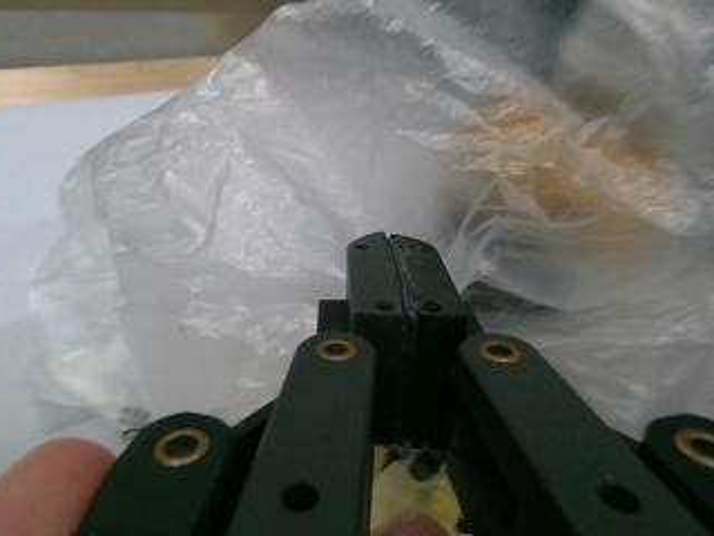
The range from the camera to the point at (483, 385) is 0.067 metres.
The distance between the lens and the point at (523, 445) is 0.056 metres.
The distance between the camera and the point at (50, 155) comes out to 0.281 metres.
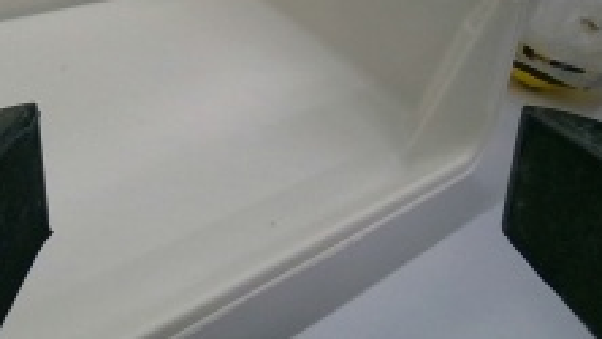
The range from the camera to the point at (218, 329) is 0.170 metres.
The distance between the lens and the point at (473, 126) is 0.223 metres.
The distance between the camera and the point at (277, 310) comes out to 0.184 metres.
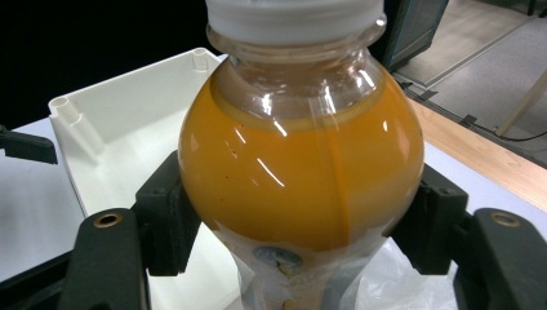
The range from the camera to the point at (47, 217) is 0.299 metres.
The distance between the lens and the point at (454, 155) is 0.378 metres.
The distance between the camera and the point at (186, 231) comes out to 0.082 metres.
